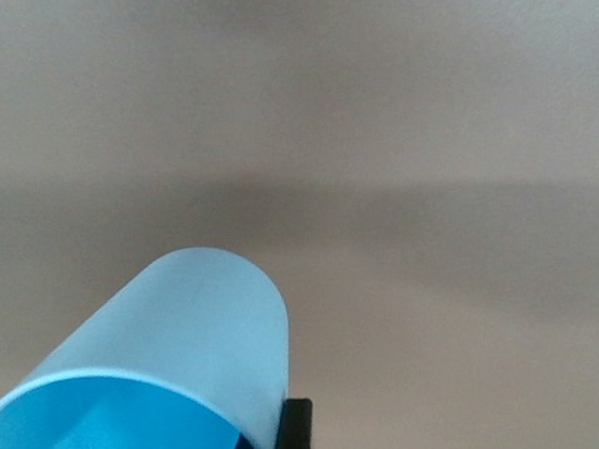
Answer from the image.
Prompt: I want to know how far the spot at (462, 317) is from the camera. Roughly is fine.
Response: about 30 cm

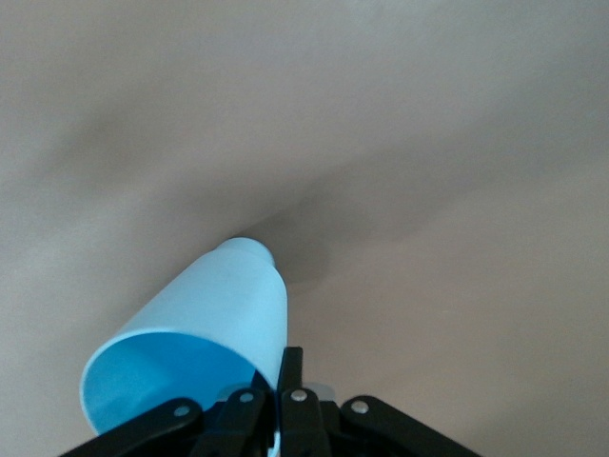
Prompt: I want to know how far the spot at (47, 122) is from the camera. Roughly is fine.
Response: about 28 cm

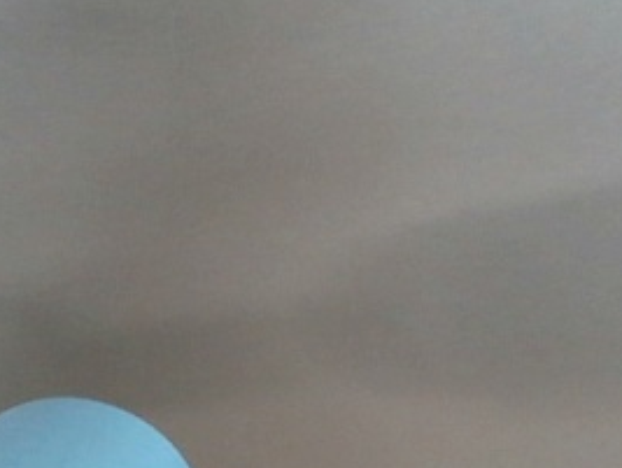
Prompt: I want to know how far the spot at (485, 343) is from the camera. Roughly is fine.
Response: about 29 cm

